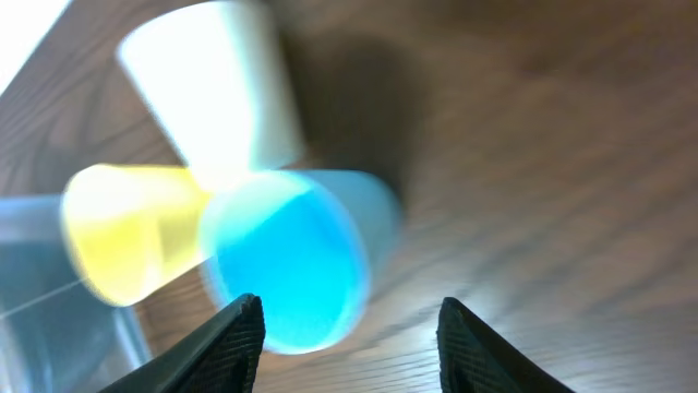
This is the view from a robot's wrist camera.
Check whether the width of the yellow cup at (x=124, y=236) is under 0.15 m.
Yep.

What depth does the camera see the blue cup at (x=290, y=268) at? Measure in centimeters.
The camera is 19 cm from the blue cup at (x=290, y=268).

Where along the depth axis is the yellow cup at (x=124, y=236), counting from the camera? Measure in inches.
About 8 in from the camera.

